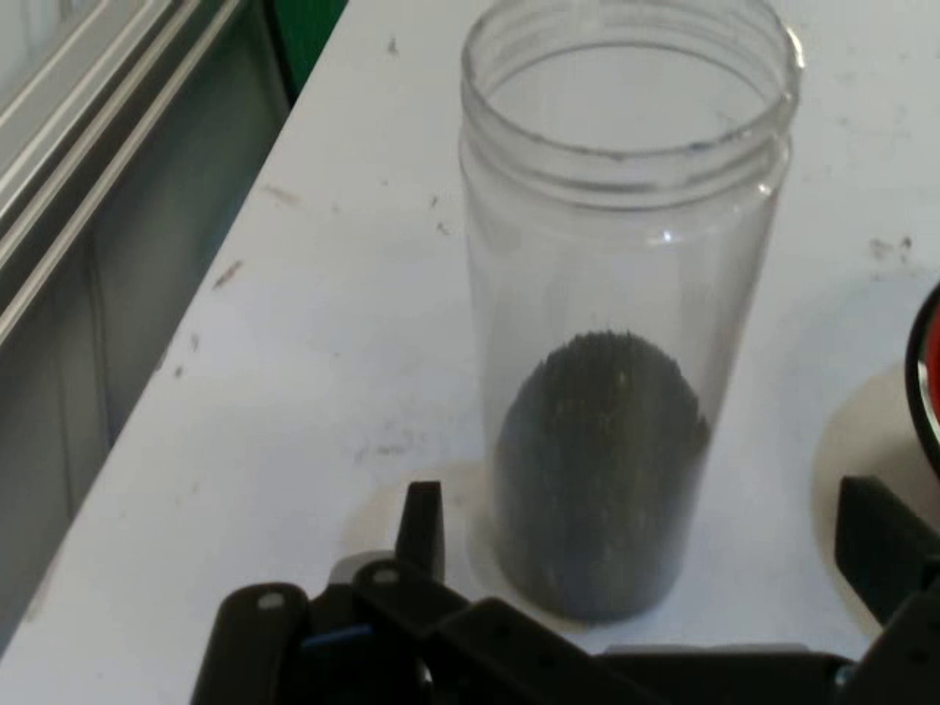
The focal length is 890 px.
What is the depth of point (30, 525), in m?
0.65
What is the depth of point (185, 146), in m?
0.78
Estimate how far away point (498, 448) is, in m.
0.24
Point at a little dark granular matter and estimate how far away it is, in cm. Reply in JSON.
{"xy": [602, 441], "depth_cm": 21.5}
